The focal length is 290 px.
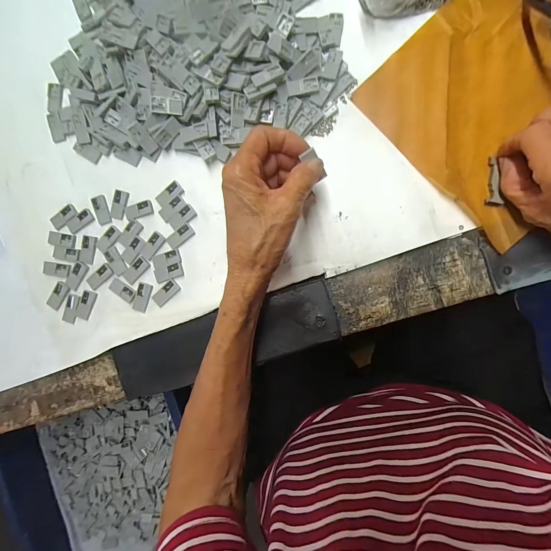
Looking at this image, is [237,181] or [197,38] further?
[197,38]

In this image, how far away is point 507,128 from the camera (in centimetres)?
25.7

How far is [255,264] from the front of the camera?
0.643 feet

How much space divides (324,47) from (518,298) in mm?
849

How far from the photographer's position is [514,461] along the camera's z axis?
212 mm

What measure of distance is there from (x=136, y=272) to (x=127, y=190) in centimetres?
8.4

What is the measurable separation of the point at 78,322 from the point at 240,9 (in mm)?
337

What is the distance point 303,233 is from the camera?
0.271 metres

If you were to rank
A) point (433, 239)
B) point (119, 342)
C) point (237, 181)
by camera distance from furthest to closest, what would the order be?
point (119, 342) → point (433, 239) → point (237, 181)

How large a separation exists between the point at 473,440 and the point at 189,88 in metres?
0.389

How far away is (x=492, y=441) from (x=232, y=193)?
277 mm

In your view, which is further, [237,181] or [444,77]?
[444,77]

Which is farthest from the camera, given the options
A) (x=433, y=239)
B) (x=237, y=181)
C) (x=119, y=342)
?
(x=119, y=342)

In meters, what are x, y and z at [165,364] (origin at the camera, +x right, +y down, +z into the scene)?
(-0.109, 0.088, 0.284)

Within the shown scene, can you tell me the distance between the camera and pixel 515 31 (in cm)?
25.5

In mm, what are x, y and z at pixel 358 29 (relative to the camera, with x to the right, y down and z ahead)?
(78, -231, 269)

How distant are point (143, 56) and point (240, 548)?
425mm

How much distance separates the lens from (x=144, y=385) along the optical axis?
27.9cm

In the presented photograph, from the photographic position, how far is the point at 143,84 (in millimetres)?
269

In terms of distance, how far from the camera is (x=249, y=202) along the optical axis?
0.194 m

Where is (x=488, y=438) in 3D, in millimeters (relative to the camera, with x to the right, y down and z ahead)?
(170, 130, 228)

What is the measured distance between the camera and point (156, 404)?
44.3 centimetres
